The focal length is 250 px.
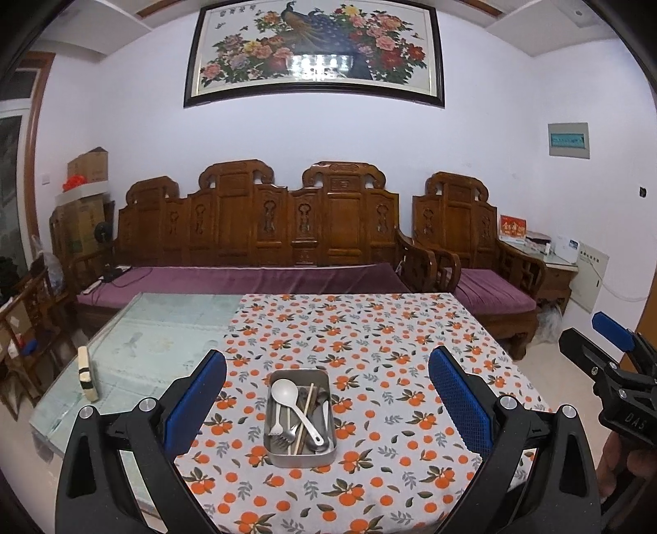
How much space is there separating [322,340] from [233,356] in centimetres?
25.2

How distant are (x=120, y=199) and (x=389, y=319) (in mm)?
2140

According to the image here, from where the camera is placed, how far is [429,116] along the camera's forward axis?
1.350m

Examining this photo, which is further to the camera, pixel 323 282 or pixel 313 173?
pixel 313 173

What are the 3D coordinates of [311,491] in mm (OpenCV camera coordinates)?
(-27, 344, 303)

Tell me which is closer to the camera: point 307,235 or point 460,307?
point 460,307

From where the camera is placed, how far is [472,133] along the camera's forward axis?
1380 mm

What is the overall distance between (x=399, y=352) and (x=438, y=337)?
153 mm

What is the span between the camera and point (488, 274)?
146.6cm

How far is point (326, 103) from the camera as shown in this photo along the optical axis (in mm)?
1328

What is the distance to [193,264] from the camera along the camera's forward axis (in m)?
1.539

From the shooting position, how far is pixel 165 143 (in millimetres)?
1349

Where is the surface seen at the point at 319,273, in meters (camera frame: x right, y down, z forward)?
(-0.050, -0.035, 1.438)

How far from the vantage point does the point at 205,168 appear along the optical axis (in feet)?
4.748

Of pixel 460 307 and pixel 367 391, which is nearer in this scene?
pixel 367 391

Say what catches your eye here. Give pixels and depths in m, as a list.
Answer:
- orange-print tablecloth [370, 341]: 0.696 m
- bench [253, 279]: 1.338 m

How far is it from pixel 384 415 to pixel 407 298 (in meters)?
0.561

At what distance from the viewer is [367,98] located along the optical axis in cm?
131.4
